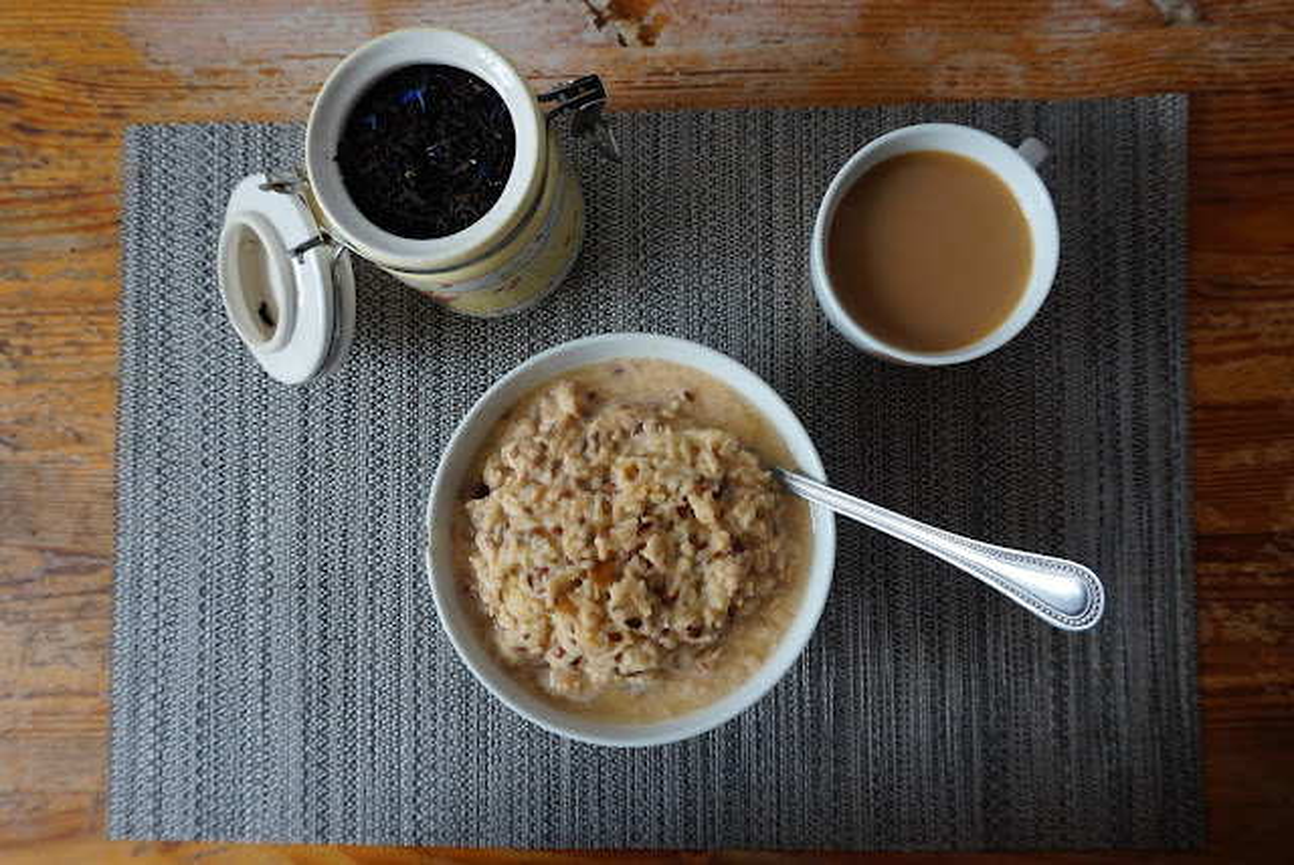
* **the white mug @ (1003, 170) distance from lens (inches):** 19.6
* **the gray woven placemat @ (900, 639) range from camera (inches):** 21.3
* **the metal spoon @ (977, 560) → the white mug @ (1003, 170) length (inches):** 6.4
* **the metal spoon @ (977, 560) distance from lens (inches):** 17.3
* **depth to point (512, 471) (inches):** 18.7
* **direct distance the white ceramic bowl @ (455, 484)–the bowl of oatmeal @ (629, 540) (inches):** 3.1
